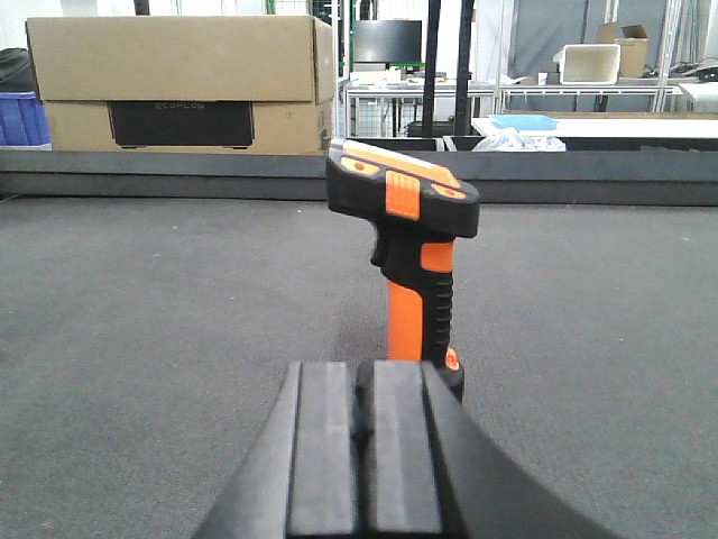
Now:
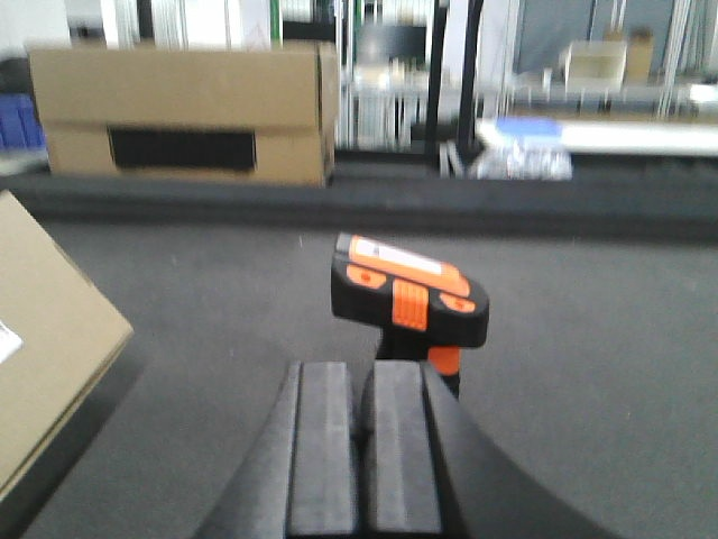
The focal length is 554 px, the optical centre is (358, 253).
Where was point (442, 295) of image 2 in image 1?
[433, 185]
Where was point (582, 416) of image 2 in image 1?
[577, 342]
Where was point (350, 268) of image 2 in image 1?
[344, 159]
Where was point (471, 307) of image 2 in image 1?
[462, 195]
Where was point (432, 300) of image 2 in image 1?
[424, 187]
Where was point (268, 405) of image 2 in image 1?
[268, 338]
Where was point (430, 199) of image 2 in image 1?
hidden
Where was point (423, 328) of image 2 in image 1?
[416, 216]
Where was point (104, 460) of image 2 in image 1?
[107, 381]
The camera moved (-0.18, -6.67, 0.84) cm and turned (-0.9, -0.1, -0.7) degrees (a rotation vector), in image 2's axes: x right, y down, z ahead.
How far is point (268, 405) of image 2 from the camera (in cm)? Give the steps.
In image 1: (268, 338)
Lens distortion: small
Corrected for the turn = (268, 338) rotated by (0.9, 0.1, 0.7) degrees = (268, 328)
Shift in y = 328 − 405 = -77 px
Pixels from centre = 328 − 253 = 75 px
Depth = (focal length × move down − pixels from centre × move ahead) / shift = (554 × (-6.67) − 75 × 0.84) / (-77) = (-3695.18 − 63) / (-77) = -3758.18 / (-77) = 48.8 cm
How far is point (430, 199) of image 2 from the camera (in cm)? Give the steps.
In image 1: hidden, so can't triangulate
Depth ≈ 91.5 cm
